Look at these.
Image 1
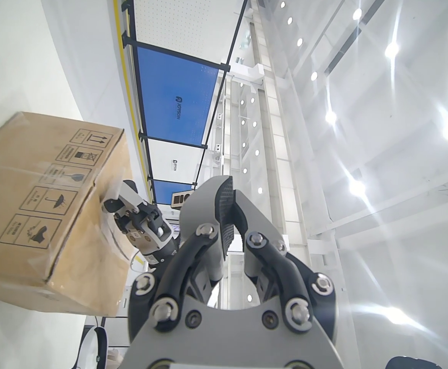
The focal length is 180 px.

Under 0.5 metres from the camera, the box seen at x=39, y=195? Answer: Yes.
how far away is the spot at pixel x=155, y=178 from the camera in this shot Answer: Roughly 4.33 metres.
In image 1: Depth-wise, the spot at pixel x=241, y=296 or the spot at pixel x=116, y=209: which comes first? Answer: The spot at pixel x=116, y=209.
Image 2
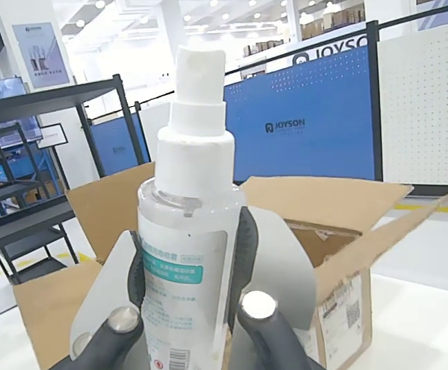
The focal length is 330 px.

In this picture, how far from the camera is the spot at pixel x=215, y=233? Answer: Roughly 0.11 metres.
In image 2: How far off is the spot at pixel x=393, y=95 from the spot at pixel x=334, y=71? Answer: Roughly 0.44 metres.
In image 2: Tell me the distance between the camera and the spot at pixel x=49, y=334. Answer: Roughly 0.30 metres.
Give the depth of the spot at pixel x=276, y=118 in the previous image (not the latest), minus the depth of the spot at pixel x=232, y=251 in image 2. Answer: 10.69 metres.
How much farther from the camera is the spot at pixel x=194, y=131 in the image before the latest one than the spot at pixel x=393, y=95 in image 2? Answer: 0.82 metres.
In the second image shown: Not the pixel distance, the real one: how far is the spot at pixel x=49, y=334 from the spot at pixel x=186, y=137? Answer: Roughly 0.30 metres.
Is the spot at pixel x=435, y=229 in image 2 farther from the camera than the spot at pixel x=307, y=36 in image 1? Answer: No.
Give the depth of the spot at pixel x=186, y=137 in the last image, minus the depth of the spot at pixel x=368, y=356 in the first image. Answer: -4.54 metres.
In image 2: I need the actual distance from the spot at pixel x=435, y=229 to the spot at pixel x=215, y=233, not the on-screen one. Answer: Roughly 2.13 metres.
